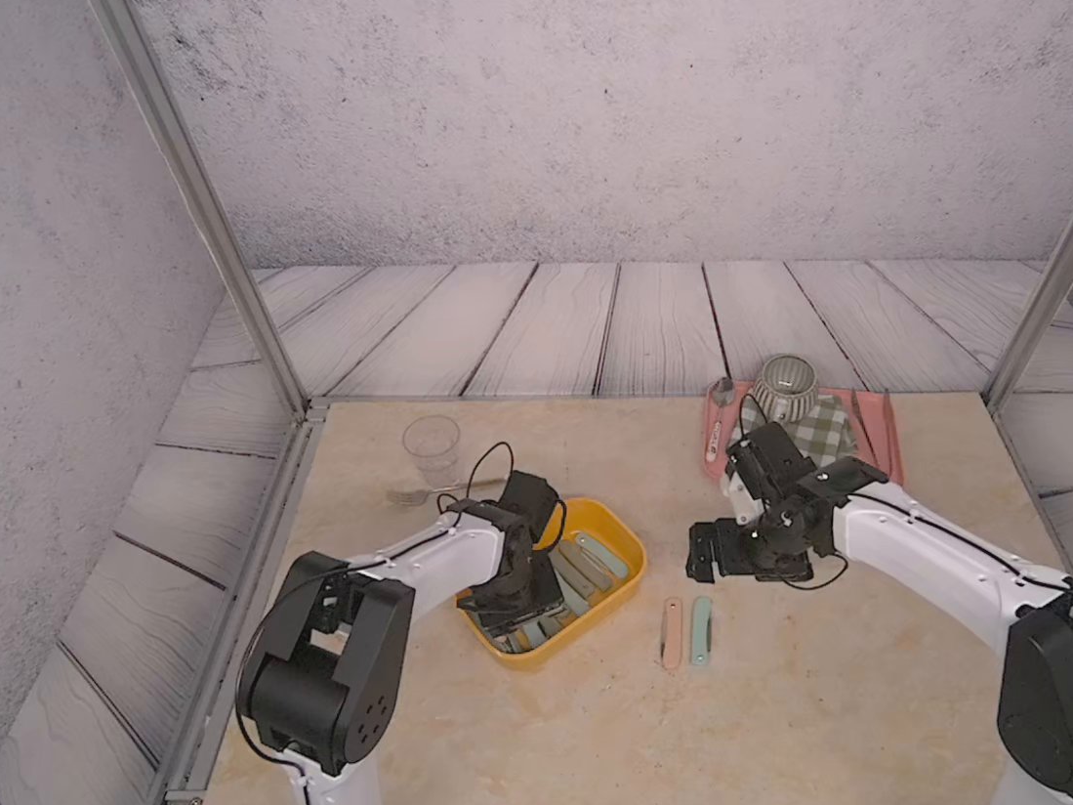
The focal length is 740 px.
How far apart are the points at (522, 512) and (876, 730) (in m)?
0.50
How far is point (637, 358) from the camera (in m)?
1.21
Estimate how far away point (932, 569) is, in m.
0.55
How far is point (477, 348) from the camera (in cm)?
119.6
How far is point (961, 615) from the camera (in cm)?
54.4
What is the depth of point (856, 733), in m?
0.89
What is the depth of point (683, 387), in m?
1.26
